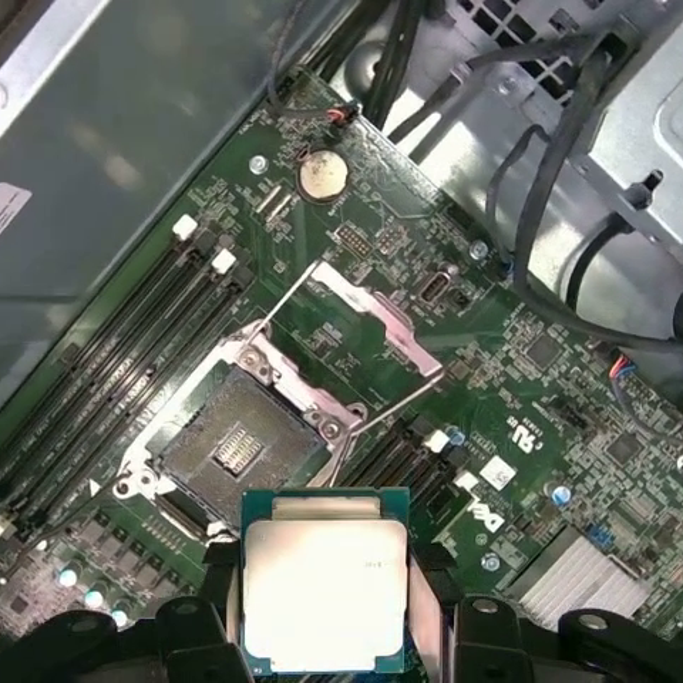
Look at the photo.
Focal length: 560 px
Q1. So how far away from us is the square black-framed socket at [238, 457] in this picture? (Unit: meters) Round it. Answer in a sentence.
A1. Looking through the camera, the square black-framed socket at [238, 457] is about 0.25 m away.

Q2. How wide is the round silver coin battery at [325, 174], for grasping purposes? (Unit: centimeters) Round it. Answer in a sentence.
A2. The physical width of the round silver coin battery at [325, 174] comes out to 2 cm.

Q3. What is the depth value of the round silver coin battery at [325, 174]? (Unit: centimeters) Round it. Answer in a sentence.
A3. The round silver coin battery at [325, 174] sits 24 cm from the camera.

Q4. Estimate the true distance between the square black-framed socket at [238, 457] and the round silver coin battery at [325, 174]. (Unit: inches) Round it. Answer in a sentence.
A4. Measured in 3D, the distance from the square black-framed socket at [238, 457] to the round silver coin battery at [325, 174] is 5 in.

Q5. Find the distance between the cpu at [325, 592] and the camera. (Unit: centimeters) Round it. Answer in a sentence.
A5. In camera coordinates, the cpu at [325, 592] has a depth of 14 cm.

